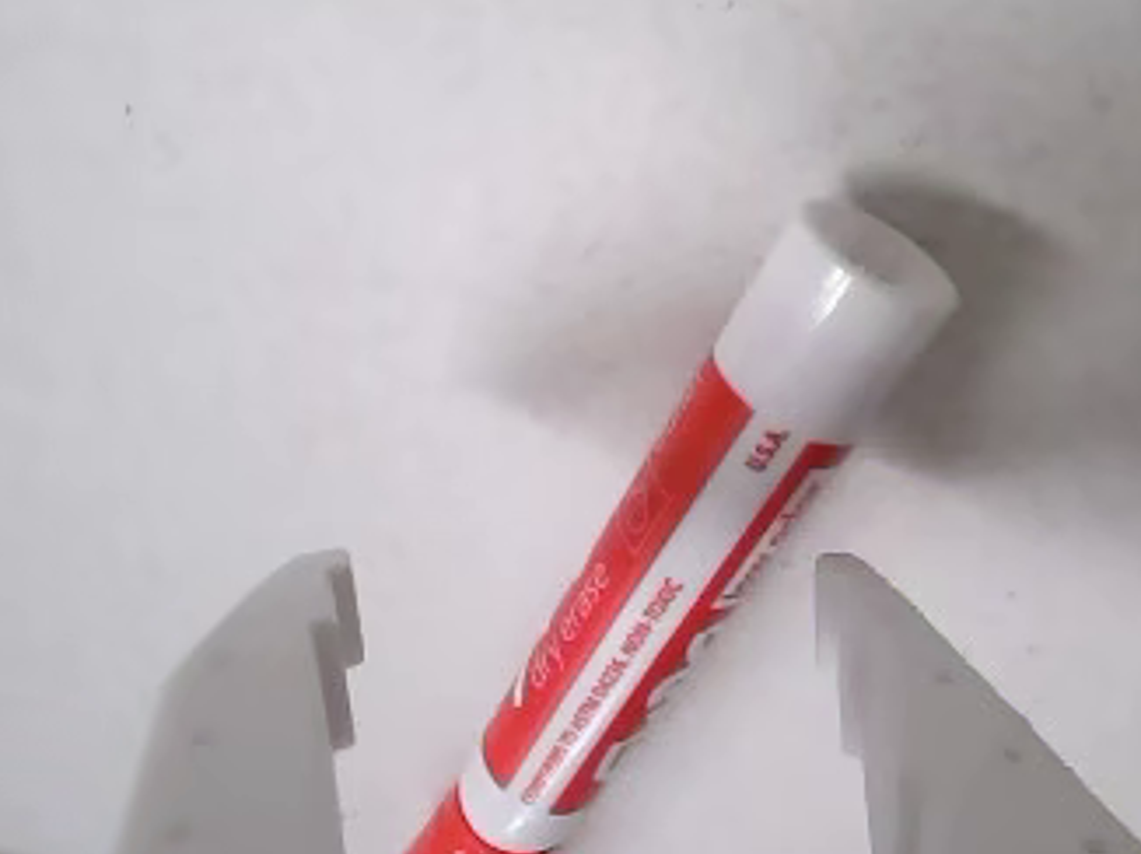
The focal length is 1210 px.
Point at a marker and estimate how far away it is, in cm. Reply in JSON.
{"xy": [841, 306], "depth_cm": 12.3}
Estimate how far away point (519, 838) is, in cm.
16.6
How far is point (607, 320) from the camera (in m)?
0.151
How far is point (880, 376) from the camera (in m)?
0.129
